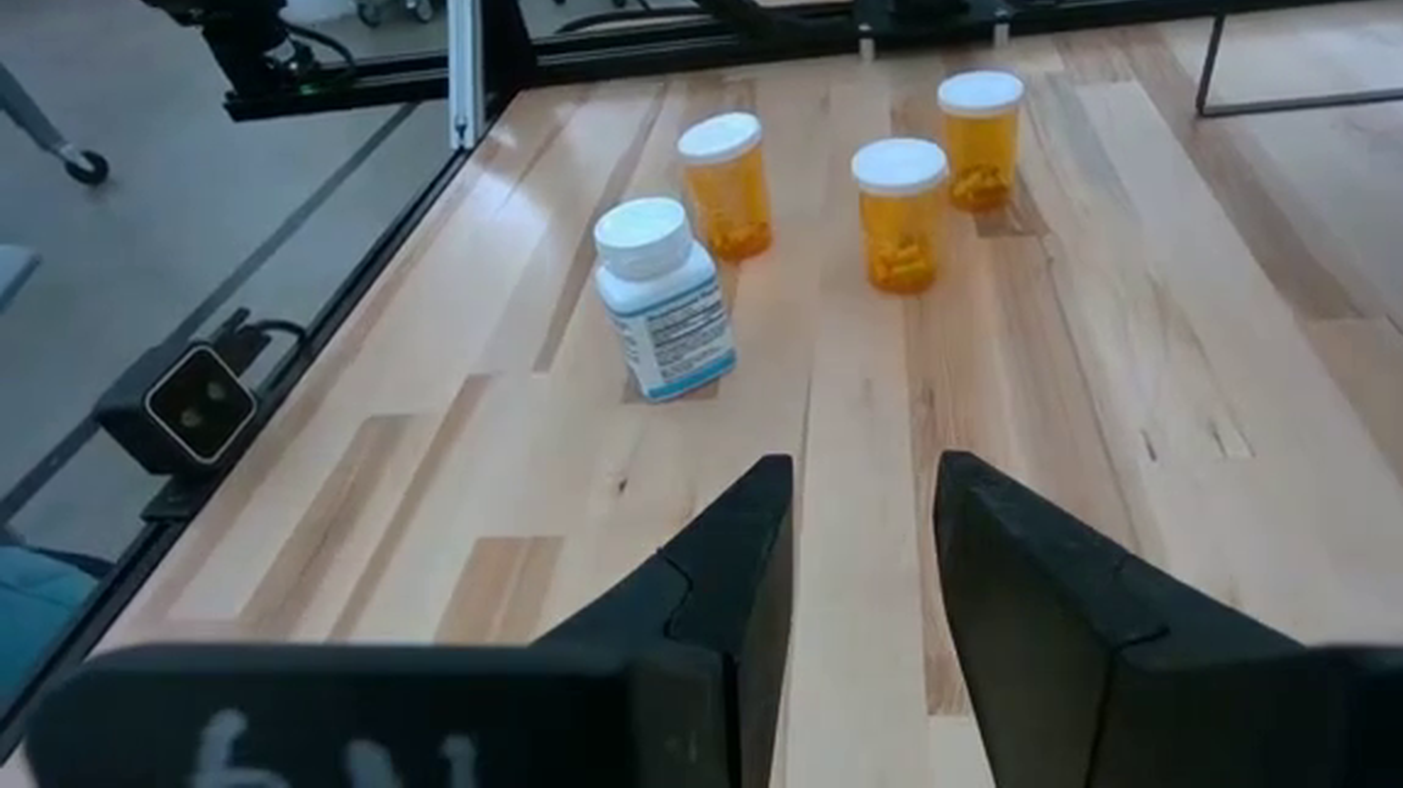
Input: If the gripper ignored the item closer to the image's bottom edge, which of the white cap at pixel (896, 164) or the white bottle at pixel (660, 286) would it pick?
A) the white cap B) the white bottle
Output: A
Input: If a banner gradually covered the image from the bottom up, which of the white cap at pixel (896, 164) or the white bottle at pixel (660, 286) would be hidden first?
A) the white cap B) the white bottle
Output: B
